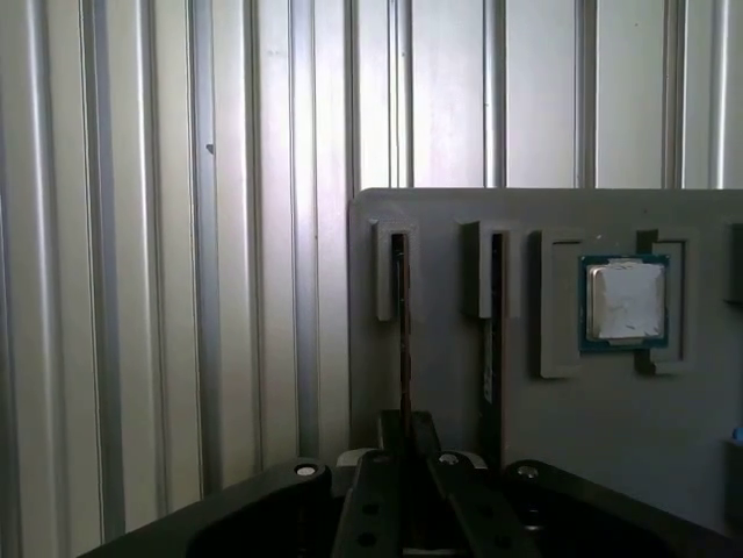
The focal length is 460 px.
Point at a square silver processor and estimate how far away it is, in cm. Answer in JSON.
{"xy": [625, 305], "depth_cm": 17.6}
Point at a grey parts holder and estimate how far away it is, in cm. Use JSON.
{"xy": [643, 435], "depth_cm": 19.2}
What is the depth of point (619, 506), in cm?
9.0
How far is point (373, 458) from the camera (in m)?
0.12
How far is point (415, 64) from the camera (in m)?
0.19
